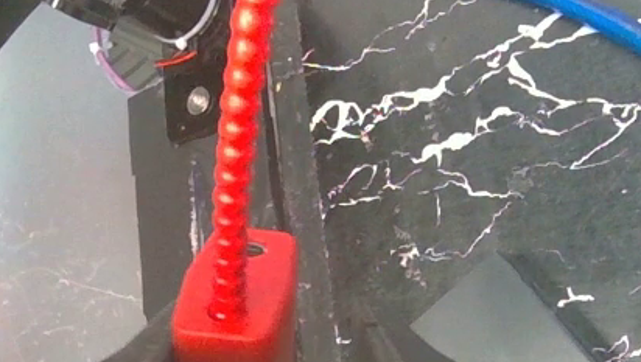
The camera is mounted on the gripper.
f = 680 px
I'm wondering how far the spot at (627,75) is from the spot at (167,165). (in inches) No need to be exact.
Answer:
12 inches
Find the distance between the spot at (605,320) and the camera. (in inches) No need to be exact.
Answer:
12 inches
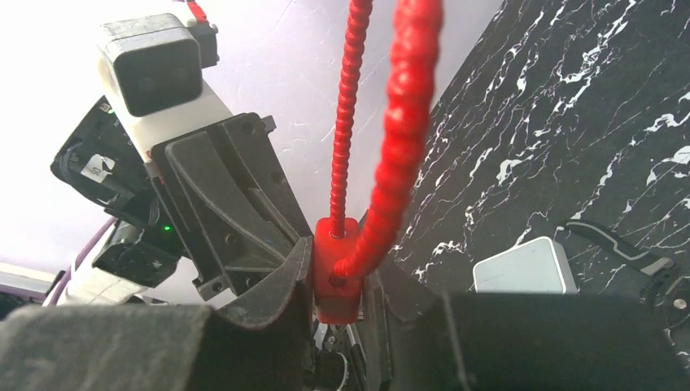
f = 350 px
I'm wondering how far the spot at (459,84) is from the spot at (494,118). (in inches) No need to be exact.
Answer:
6 inches
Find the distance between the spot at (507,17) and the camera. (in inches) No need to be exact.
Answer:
24 inches
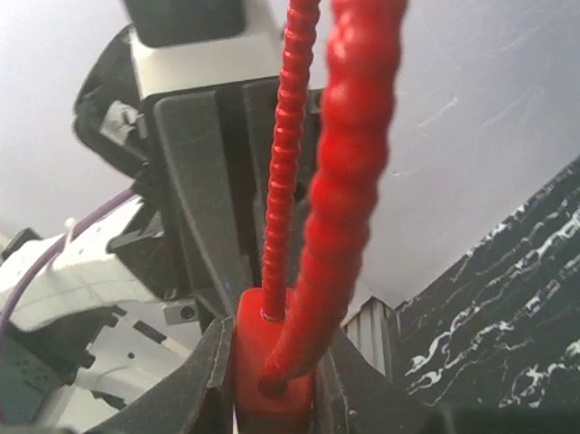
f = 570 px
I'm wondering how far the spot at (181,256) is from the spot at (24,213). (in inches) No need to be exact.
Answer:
27 inches
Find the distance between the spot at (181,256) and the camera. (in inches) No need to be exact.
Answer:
9 inches
